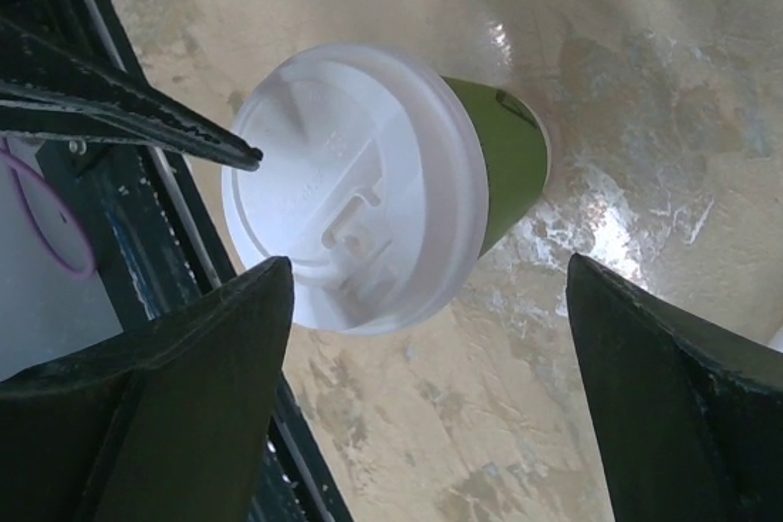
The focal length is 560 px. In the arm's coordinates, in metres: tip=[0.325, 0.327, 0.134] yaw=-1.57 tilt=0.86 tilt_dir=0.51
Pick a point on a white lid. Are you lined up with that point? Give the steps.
White lid: at (367, 191)
Going straight down, the gripper lands at: (428, 267)
Error right in the picture ≈ -0.019 m
Error up in the picture ≈ 0.019 m
Picture right, in the arm's axes = (cos(yaw), sin(yaw)) = (cos(-1.57), sin(-1.57)) = (0.001, -1.000)
Picture up, in the arm's axes = (-sin(yaw), cos(yaw)) = (1.000, 0.001)
Move = error right × picture right + error up × picture up = -0.019 × (0.001, -1.000) + 0.019 × (1.000, 0.001) = (0.019, 0.019) m
Goal = tip + move = (0.325, 0.327) + (0.019, 0.019) = (0.344, 0.346) m
Length of the move = √(0.019² + 0.019²) = 0.027 m
Lined up (within 0.02 m)? 0.027 ≥ 0.02, so no
